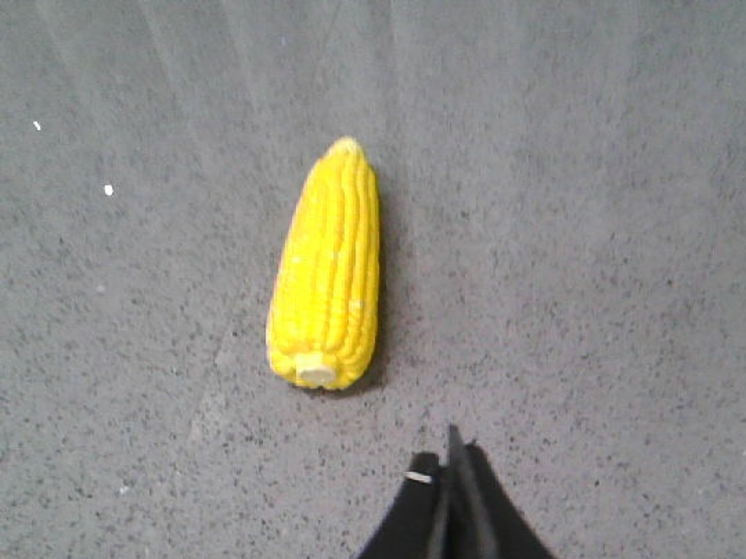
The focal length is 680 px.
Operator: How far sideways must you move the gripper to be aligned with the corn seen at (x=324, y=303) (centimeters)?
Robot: Left 5.7 centimeters
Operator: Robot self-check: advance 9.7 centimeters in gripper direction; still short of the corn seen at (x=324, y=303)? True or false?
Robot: True
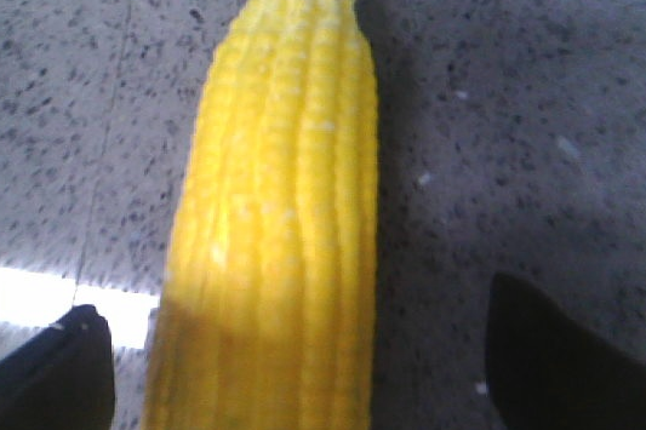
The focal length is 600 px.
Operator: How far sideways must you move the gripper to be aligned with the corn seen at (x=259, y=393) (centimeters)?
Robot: Left 0.9 centimeters
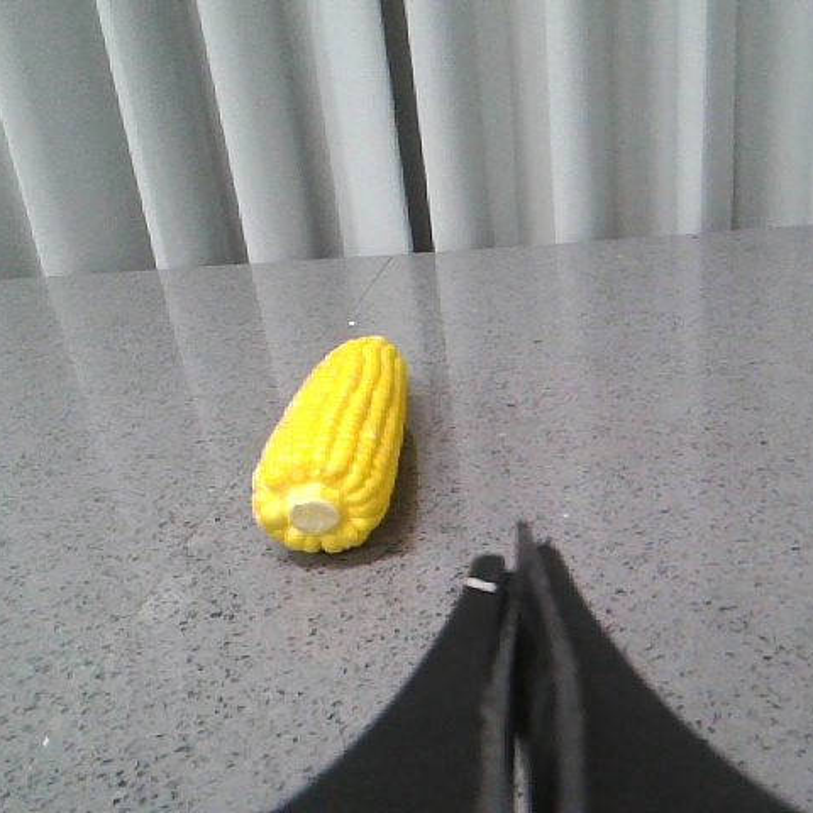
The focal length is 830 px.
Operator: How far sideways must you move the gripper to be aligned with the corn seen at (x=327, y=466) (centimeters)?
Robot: Left 6.6 centimeters
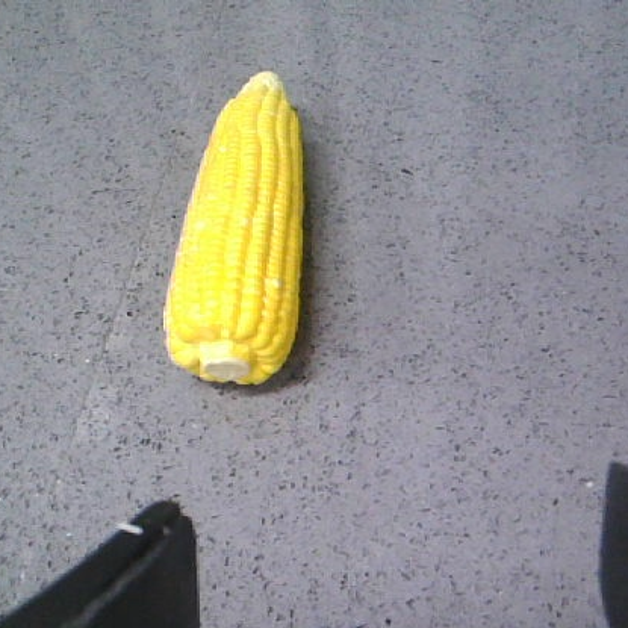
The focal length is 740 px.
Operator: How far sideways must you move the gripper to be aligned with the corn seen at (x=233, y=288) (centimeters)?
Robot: Left 6.3 centimeters
